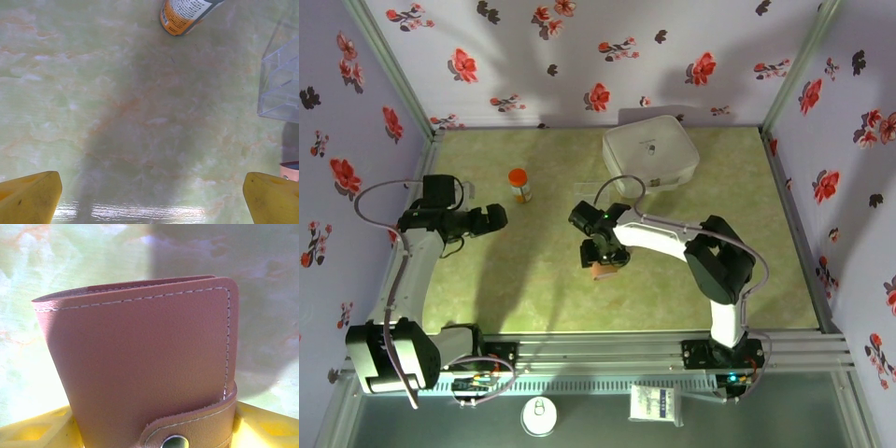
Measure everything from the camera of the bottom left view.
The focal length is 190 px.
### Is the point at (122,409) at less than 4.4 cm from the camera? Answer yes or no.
no

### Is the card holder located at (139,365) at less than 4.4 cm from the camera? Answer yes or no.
no

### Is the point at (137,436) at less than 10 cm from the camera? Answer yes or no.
yes

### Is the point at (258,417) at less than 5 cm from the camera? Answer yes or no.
no

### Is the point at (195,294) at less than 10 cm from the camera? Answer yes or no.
yes

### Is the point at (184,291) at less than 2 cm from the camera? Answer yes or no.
no

